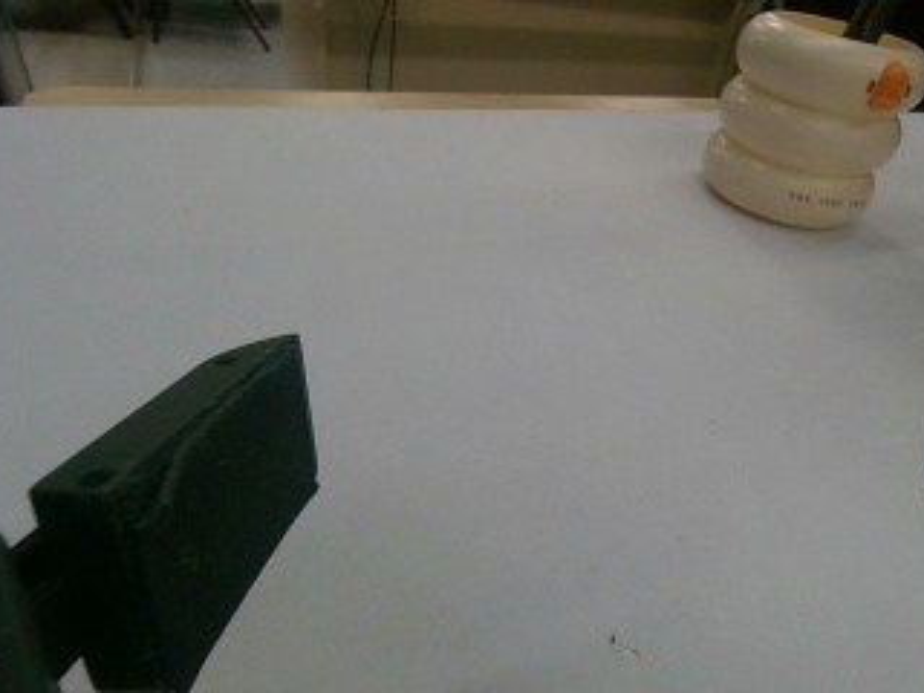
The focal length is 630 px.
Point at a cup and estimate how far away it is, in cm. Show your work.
Pixel: (824, 88)
Edges: (722, 91), (897, 149)
Span in the image = sqrt((897 - 722)**2 + (149 - 91)**2) = 184 px
Actual span ~ 10.0 cm
Depth = focal length * actual span / span in the image = 630 * 10.0 / 184 = 34.2 cm
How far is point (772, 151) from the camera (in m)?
0.340
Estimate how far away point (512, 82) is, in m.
1.637
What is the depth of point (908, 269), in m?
0.346
